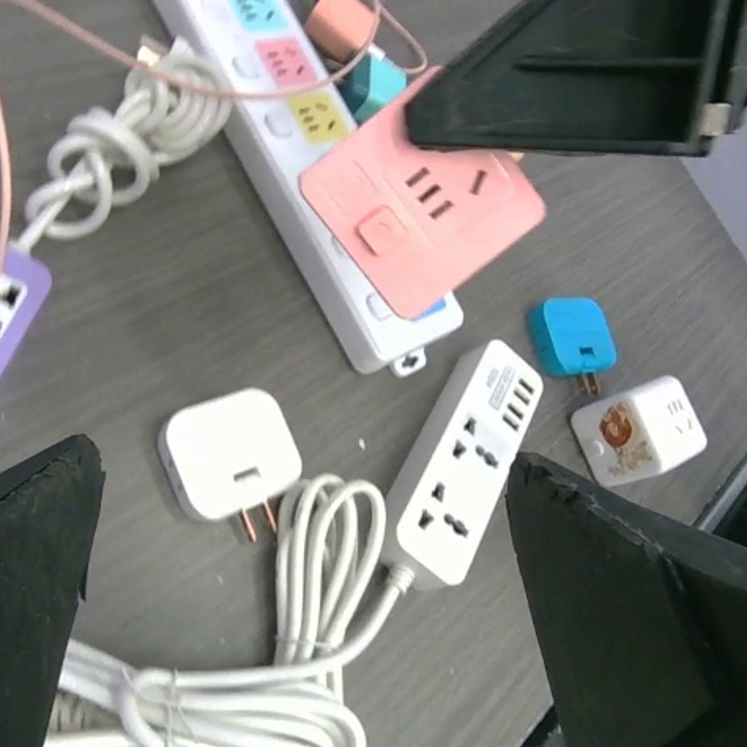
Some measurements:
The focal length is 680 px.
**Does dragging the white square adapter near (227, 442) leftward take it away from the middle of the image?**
yes

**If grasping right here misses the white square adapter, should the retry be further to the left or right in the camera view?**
left

